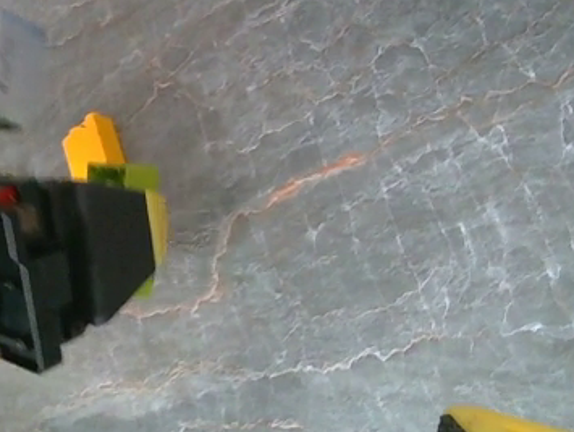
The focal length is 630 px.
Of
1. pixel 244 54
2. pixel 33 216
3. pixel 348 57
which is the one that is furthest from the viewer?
pixel 244 54

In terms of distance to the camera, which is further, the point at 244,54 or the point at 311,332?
the point at 244,54

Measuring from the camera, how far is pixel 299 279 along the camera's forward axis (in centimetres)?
30.2

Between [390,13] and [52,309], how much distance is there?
0.189 meters

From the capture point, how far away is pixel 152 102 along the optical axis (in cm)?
35.7

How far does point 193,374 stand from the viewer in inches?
13.11

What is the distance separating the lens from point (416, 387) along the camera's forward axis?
27.1cm

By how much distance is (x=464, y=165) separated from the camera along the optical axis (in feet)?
0.866

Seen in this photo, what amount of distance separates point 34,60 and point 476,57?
17.5cm

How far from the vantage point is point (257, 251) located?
315 millimetres

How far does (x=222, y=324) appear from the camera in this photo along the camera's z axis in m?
0.325

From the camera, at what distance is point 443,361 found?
265 millimetres

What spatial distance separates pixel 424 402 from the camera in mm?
269

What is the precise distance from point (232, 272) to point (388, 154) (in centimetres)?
10.0

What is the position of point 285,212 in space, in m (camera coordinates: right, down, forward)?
(-0.002, -0.002, 0.307)

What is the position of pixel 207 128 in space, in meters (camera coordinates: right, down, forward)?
(-0.043, -0.047, 0.334)

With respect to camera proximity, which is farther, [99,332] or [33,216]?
[99,332]

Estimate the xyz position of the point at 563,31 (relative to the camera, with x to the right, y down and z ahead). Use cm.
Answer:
(10.2, -6.9, 24.7)

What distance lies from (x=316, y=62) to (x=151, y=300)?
0.158 m

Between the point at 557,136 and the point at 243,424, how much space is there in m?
0.192

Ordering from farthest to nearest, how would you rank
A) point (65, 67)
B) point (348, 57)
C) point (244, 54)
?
point (65, 67), point (244, 54), point (348, 57)

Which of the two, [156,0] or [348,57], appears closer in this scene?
[348,57]

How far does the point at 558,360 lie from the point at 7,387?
0.347 meters
